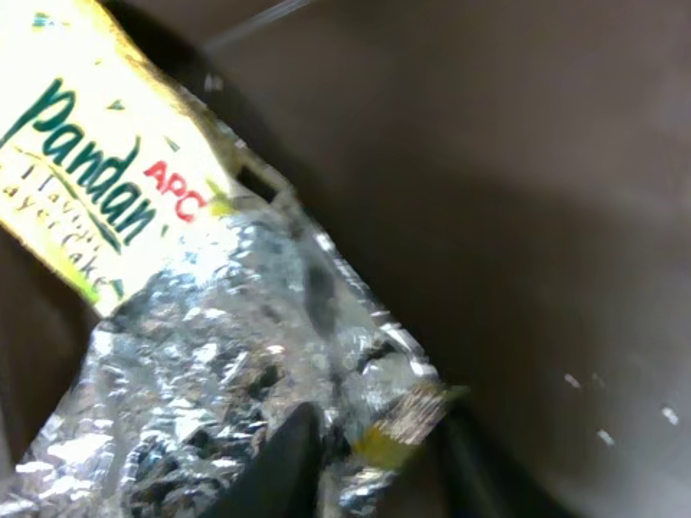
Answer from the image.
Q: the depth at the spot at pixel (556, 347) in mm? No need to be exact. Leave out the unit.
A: 91
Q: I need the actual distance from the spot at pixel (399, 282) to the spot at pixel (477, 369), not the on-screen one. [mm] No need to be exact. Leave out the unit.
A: 24
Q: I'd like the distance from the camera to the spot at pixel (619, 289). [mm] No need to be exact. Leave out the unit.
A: 88
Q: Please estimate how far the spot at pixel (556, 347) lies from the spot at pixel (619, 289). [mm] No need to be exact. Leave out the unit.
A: 17
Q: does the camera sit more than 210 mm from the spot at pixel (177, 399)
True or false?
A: False
